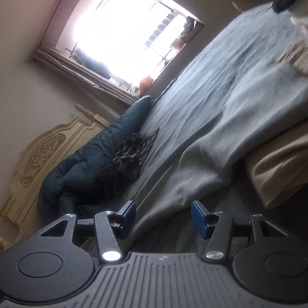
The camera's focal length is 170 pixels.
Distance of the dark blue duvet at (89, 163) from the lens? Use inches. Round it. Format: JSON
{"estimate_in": 44}

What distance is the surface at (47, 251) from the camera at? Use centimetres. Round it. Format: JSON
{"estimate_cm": 5}

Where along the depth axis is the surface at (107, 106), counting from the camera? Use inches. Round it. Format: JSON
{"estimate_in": 94}

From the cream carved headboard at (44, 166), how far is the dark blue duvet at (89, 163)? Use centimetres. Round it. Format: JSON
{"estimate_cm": 63}

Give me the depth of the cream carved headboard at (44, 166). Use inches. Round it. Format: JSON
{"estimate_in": 54}

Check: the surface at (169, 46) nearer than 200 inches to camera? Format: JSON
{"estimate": true}

